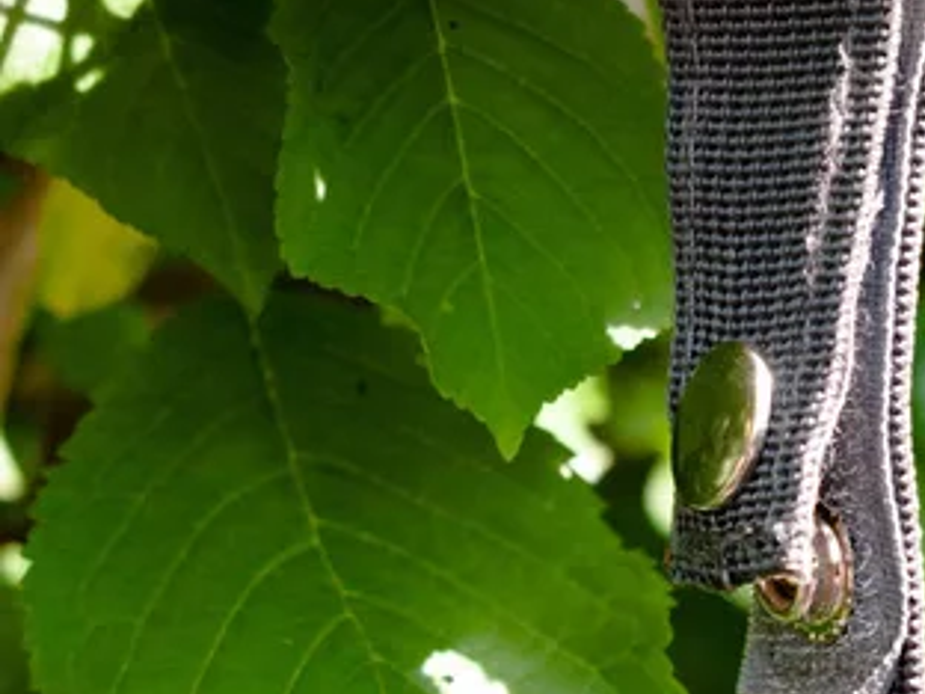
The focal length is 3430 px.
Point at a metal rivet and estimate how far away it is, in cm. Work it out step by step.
Pixel: (721, 425)
Edge pixels: (698, 508), (742, 345)
Size in the image = √((742 - 698)² + (508 - 345)²) = 169 px
True size ≈ 1.3 cm
Depth = focal length · true size / size in the image = 3430 · 1.3 / 169 = 26.4 cm
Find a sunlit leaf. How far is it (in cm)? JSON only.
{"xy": [348, 659], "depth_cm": 30.1}
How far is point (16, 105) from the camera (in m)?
0.302
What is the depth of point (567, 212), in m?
0.297
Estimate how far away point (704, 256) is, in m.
0.278
